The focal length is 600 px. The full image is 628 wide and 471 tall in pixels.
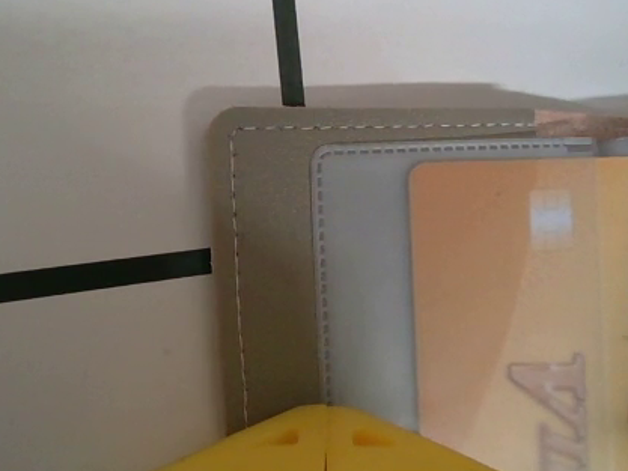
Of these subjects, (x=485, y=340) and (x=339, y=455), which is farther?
(x=485, y=340)

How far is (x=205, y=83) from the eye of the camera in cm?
9.1

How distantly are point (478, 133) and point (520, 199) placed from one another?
1.3 cm

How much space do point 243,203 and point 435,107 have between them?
0.041 metres

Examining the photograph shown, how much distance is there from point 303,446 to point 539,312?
48mm

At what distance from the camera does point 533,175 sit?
3.92 inches

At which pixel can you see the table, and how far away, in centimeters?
(35,82), 8.2 centimeters

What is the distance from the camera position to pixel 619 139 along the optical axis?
111 millimetres

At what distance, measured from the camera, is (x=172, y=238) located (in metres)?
0.089

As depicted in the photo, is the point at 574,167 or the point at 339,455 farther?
the point at 574,167

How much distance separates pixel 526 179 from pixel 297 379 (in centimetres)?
5.0

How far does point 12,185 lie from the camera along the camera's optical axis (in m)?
0.081

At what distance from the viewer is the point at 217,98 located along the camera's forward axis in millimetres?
92

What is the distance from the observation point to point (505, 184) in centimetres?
9.8

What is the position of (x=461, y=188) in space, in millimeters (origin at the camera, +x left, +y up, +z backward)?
(-24, 8, -96)

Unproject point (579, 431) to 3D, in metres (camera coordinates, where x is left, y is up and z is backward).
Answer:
(-0.046, -0.034, -0.104)

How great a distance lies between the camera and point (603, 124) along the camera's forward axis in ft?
0.383

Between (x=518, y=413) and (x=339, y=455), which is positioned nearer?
(x=339, y=455)
